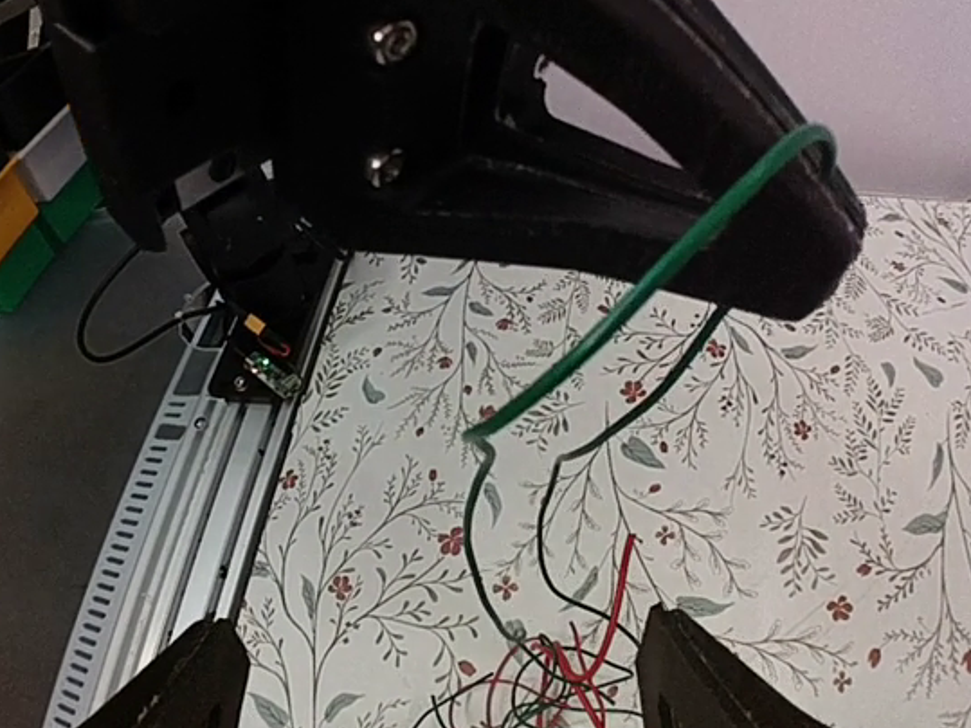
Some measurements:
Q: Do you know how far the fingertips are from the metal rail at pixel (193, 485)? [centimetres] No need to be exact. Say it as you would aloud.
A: thirty-nine centimetres
